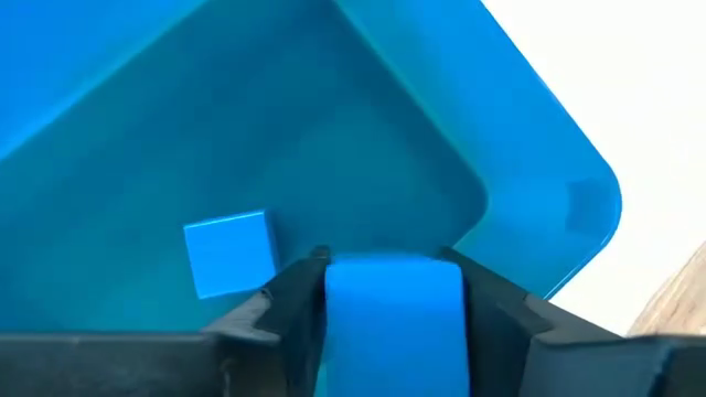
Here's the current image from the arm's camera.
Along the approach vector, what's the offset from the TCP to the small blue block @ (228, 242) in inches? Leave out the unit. 1
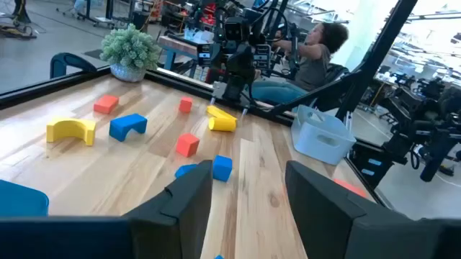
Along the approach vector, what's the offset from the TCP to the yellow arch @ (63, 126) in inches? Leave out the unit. 10
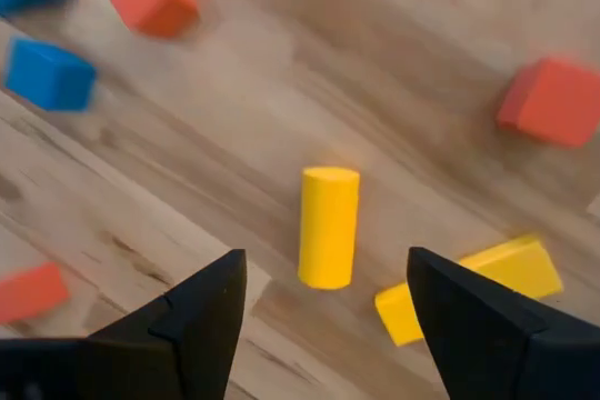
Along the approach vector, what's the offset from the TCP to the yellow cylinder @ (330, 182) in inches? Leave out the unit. 3
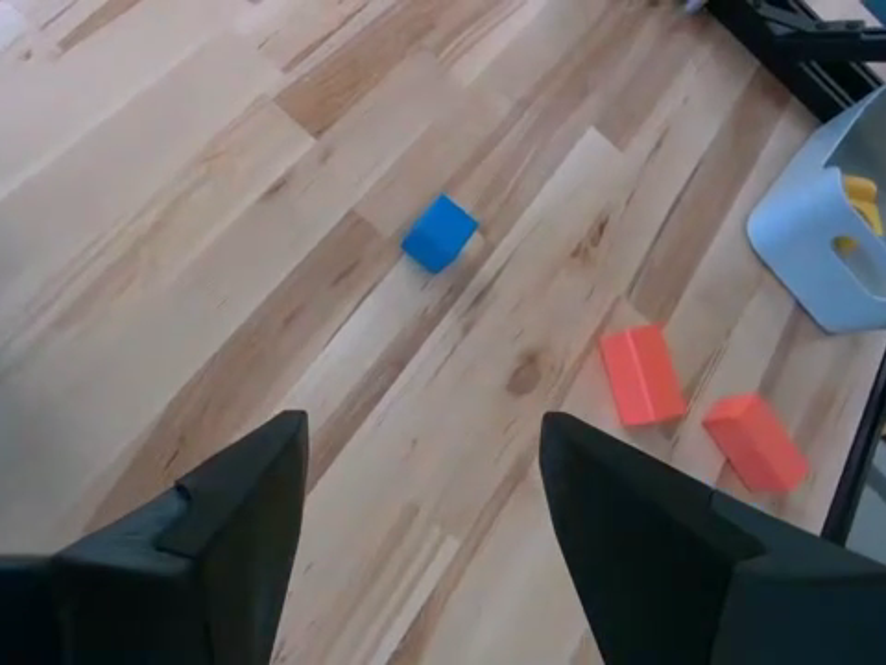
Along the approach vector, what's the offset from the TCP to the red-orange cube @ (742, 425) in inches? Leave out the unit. 10
